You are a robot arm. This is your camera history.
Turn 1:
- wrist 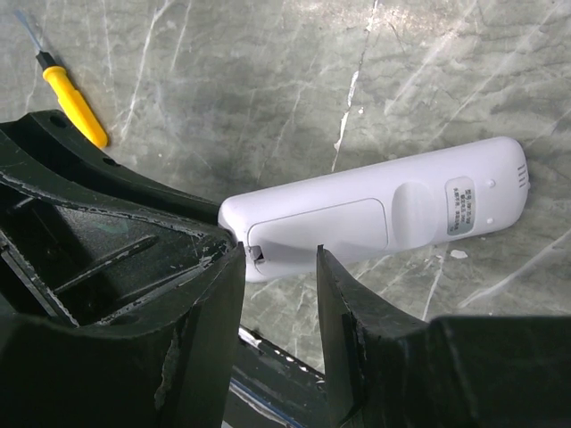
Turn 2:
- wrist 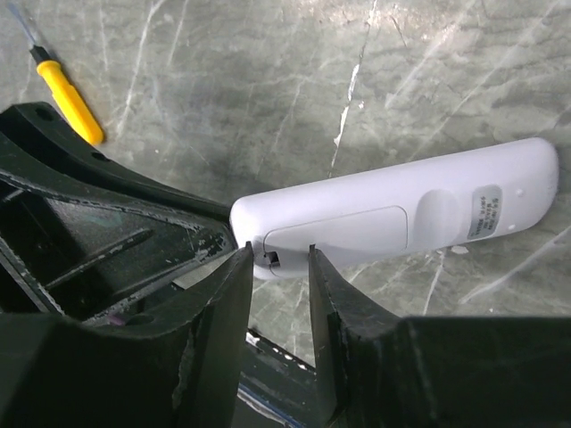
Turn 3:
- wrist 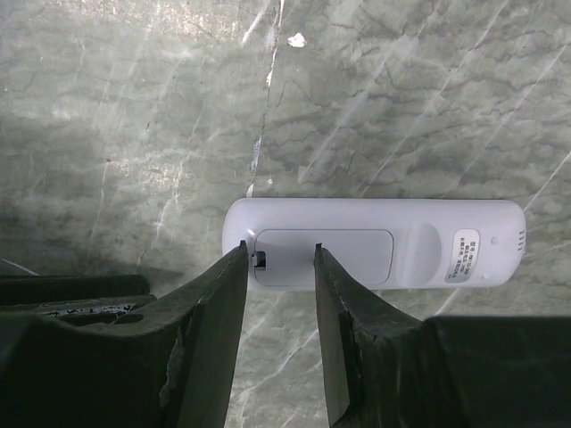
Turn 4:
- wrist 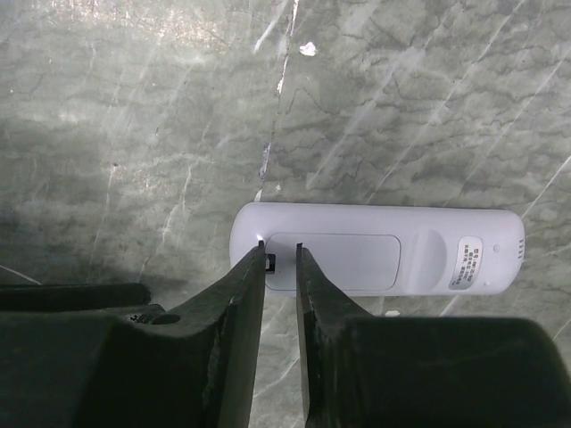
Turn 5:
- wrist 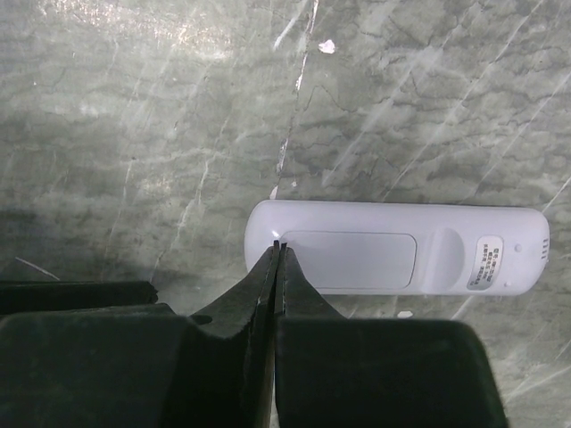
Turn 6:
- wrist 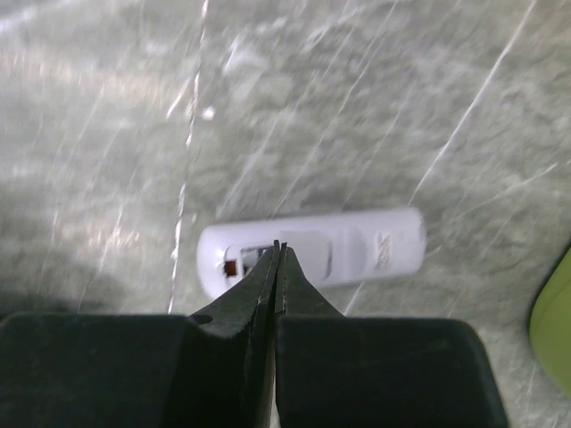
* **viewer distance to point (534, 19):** 0.229 meters
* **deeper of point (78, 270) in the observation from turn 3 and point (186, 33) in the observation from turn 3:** point (78, 270) in the observation from turn 3
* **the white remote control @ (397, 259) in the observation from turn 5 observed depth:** 0.156 meters
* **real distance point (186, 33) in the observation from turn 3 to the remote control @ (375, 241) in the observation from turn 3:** 0.118 meters
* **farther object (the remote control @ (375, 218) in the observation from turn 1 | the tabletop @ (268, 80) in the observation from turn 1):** the tabletop
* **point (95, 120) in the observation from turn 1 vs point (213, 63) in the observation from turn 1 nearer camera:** point (213, 63) in the observation from turn 1
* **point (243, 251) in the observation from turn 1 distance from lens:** 0.145 meters
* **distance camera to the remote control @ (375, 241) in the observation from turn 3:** 0.156 meters
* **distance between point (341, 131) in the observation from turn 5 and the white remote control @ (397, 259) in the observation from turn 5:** 0.063 meters
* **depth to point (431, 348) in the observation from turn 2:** 0.033 meters
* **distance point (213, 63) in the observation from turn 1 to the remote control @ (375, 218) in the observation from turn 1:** 0.163 meters
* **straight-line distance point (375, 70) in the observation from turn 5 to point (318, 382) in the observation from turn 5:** 0.149 meters
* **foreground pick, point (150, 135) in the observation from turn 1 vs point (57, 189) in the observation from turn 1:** point (57, 189) in the observation from turn 1
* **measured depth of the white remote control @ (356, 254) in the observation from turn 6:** 0.207 meters
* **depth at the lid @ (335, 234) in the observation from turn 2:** 0.146 meters
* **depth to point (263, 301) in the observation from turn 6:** 0.090 meters
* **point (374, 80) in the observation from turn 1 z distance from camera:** 0.190 meters
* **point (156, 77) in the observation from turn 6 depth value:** 0.191 meters
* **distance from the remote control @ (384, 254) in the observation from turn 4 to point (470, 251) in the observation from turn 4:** 0.041 meters
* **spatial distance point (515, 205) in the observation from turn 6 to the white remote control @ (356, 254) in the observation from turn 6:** 0.135 meters
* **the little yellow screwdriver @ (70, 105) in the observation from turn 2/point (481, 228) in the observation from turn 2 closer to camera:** point (481, 228) in the observation from turn 2
